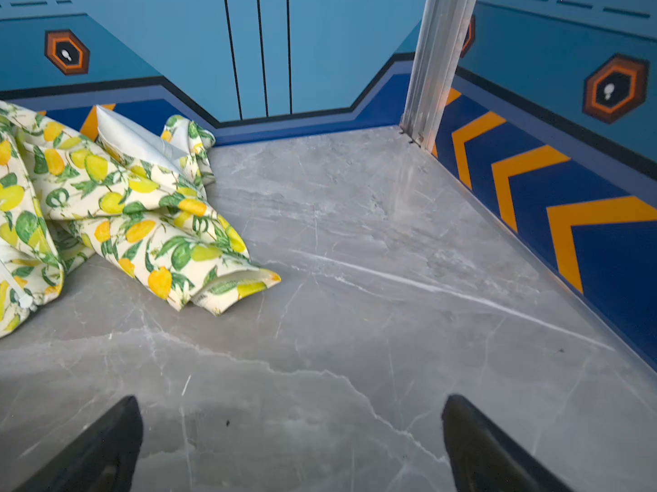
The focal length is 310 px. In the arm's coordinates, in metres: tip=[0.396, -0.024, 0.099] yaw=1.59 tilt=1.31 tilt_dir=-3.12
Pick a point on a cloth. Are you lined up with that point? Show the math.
Cloth: at (52, 200)
Going straight down, the gripper lands at: (294, 484)
Gap right in the image ≈ -0.199 m
Gap up in the image ≈ 0.174 m
Image right, in the arm's axes = (cos(yaw), sin(yaw)) = (cos(1.59), sin(1.59)) = (-0.019, 1.000)
Image up, in the arm's axes = (-sin(yaw), cos(yaw)) = (-1.000, -0.019)
Move = gap right * image right + gap up * image up = -0.199 * (-0.019, 1.000) + 0.174 * (-1.000, -0.019) = (-0.170, -0.202) m
Target = tip + move = (0.396, -0.024) + (-0.170, -0.202) = (0.226, -0.226) m
Length of the move = sqrt((-0.170)^2 + (-0.202)^2) = 0.264 m
Lined up (within 0.02 m)? 0.264 >= 0.02, so no
